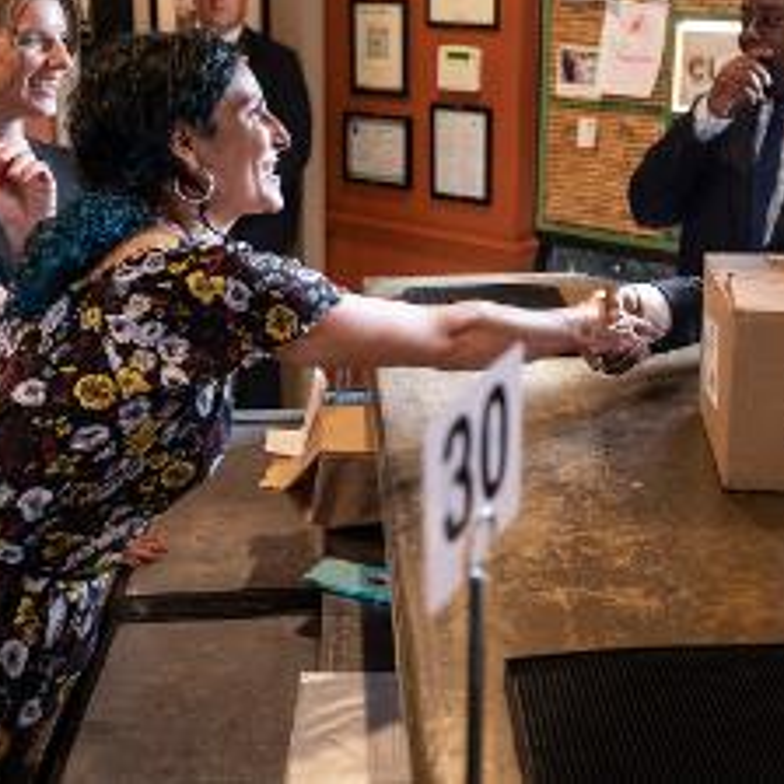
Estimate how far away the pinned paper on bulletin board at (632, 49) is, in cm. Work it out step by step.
Edges: (632, 0), (632, 98)
Actual size ~ 27.9 cm
Apparent size = 98 - 0 = 98 px
Focal length ~ 1360 px
Distance = focal length * actual size / apparent size = 1360 * 27.9 / 98 = 387.2 cm
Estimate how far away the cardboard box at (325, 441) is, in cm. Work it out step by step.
Edges: (319, 370), (319, 529)
Actual size ~ 23.5 cm
Apparent size = 529 - 370 = 159 px
Distance = focal length * actual size / apparent size = 1360 * 23.5 / 159 = 201.0 cm
